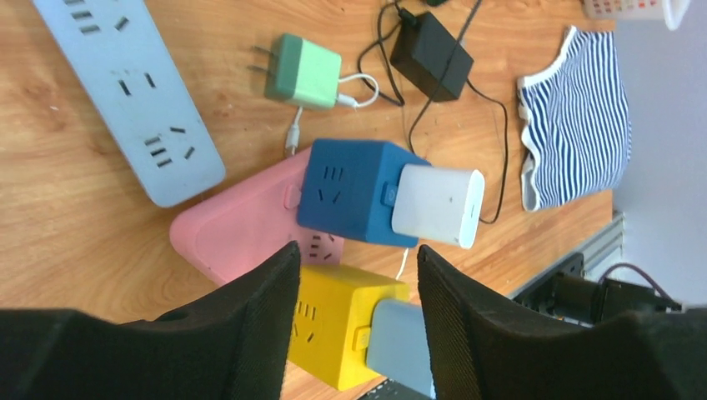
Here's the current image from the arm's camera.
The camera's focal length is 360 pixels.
The yellow cube seen at 342,291 is the target; the vertical direction the white charger needs to travel in the image is down.
The gripper lines up with the white charger by moving to the right.
